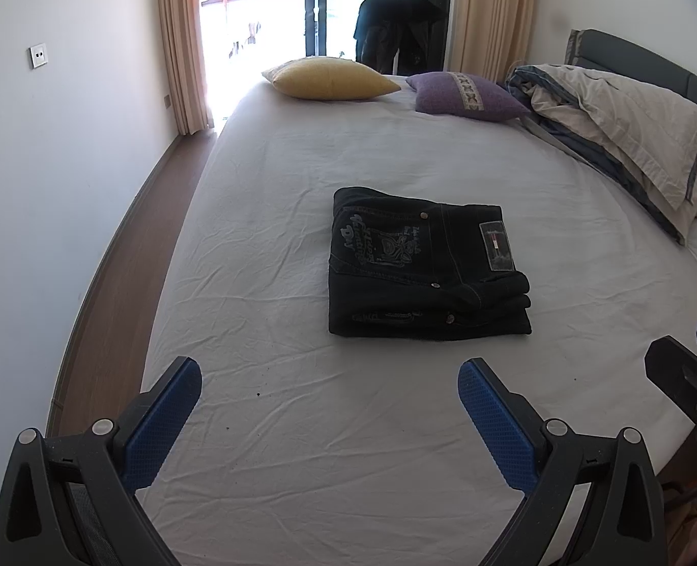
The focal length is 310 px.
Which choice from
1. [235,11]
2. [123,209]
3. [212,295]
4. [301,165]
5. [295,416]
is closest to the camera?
[295,416]

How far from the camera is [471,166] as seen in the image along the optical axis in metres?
0.603

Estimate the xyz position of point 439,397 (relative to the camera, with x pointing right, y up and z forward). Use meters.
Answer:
(0.083, -0.104, 0.265)

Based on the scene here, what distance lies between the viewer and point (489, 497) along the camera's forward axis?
0.657 feet

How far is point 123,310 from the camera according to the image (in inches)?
38.22

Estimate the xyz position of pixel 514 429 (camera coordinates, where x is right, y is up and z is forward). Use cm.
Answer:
(4.6, -4.0, 7.1)

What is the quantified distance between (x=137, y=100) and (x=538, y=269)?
1.863 meters

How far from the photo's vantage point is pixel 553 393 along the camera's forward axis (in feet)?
0.871

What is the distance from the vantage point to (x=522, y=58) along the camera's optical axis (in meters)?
1.911

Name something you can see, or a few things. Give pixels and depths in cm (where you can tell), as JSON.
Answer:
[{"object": "dark headboard", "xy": [685, 80]}, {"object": "bed", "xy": [288, 451], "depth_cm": 22.4}]

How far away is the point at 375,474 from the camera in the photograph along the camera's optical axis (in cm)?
21.6

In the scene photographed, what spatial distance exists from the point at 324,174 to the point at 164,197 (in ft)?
4.428

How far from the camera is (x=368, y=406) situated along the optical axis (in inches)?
10.13

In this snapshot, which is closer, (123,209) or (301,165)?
(301,165)

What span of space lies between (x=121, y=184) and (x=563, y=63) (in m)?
3.023

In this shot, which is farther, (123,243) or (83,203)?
(123,243)

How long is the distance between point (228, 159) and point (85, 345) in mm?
927

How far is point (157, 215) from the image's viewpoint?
4.429 ft
